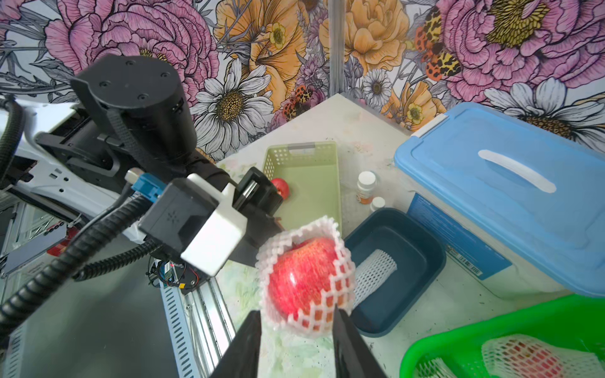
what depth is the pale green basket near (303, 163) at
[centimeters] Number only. 67.0
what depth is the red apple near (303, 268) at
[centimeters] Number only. 13.5
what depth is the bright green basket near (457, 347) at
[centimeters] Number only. 35.2
